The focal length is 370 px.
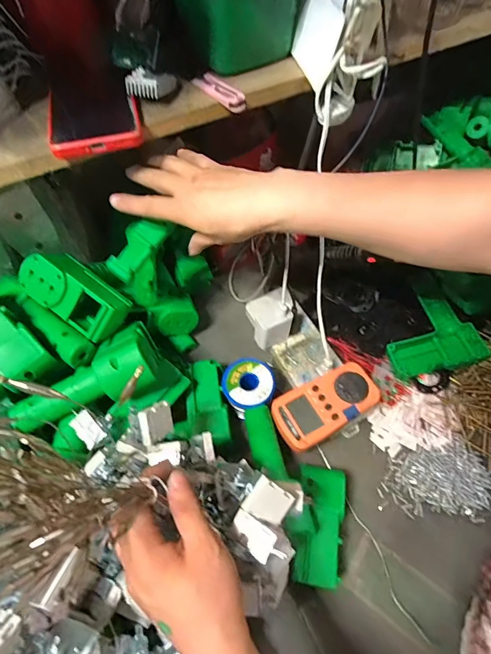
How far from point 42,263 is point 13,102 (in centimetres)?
15.4

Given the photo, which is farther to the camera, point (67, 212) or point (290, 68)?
point (67, 212)

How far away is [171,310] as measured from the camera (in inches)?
19.82

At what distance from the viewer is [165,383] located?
439 mm

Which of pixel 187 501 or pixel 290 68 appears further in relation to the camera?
pixel 290 68

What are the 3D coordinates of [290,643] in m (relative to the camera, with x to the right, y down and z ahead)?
(0.047, 0.329, 0.384)

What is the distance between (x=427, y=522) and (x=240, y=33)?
563 millimetres

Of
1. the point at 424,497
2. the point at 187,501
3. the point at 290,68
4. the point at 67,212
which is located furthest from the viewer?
the point at 67,212

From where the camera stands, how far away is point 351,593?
1.326 ft

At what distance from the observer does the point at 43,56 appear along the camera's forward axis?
0.378 meters

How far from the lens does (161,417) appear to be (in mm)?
344

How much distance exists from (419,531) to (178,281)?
18.22 inches

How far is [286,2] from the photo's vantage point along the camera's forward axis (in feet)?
1.114

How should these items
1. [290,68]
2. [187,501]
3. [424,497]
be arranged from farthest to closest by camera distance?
[424,497] > [290,68] > [187,501]

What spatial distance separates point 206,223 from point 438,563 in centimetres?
44.7

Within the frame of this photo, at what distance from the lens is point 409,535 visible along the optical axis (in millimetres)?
431

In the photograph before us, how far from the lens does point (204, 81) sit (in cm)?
36.5

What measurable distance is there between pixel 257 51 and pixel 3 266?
38.4 cm

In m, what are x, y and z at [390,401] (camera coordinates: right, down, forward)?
(0.199, 0.102, 0.504)

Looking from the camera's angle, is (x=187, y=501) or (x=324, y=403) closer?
(x=187, y=501)

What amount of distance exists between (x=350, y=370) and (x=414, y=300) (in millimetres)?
174

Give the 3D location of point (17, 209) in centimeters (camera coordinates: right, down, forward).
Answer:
(-27.2, -14.1, 44.0)

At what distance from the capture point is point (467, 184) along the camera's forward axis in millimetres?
282
